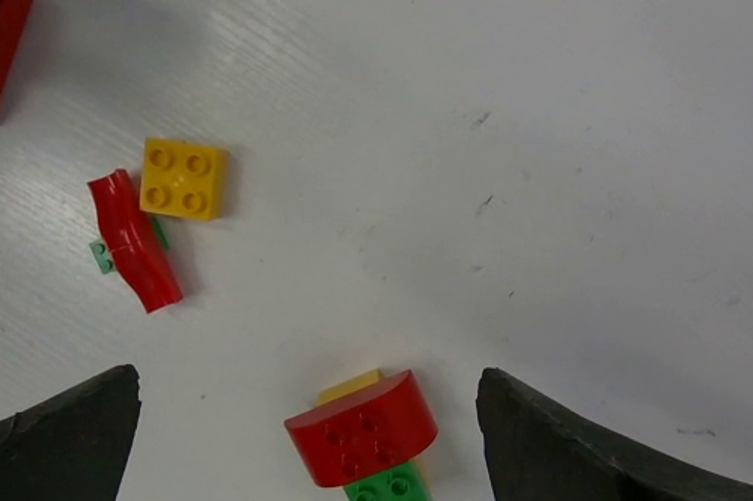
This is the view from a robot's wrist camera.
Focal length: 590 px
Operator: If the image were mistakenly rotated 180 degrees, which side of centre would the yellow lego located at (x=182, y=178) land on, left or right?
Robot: right
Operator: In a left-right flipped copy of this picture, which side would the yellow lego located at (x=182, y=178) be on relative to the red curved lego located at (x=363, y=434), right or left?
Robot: right
